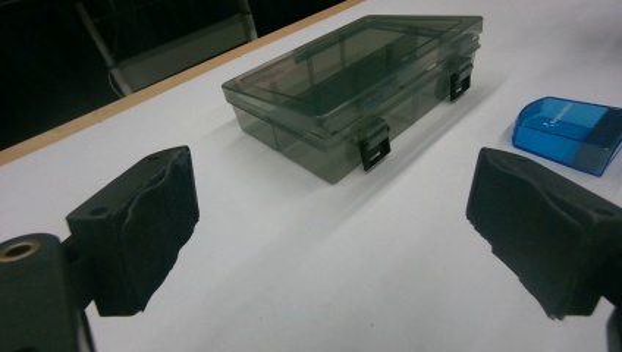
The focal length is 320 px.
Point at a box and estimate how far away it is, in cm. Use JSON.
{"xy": [333, 113], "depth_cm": 19.7}
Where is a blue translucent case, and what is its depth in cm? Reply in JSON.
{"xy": [566, 129], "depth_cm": 21.8}
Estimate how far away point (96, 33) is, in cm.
137.0
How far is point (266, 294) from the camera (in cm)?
17.1
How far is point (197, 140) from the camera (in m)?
0.31
